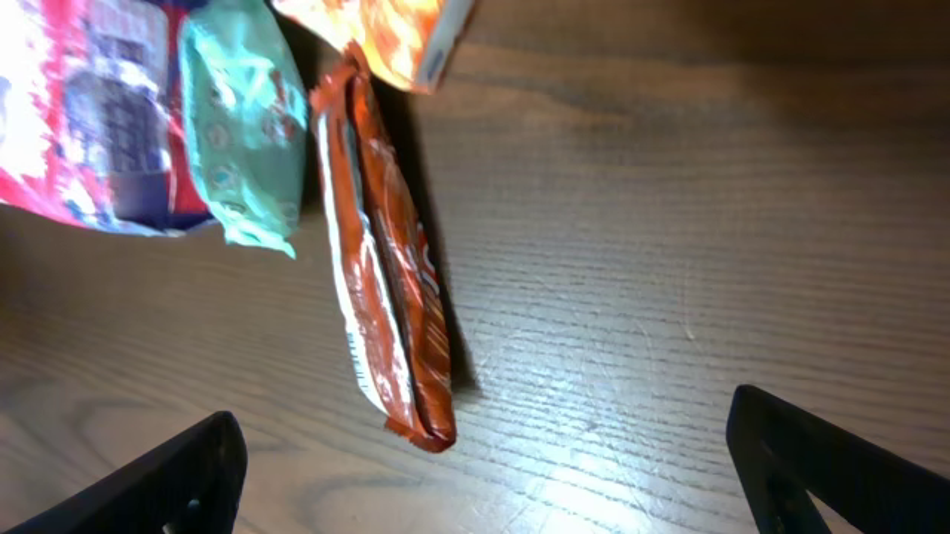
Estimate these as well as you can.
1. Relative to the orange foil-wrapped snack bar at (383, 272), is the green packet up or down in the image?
up
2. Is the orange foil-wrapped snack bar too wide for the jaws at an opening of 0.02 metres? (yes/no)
yes
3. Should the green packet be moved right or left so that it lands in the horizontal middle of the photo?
right
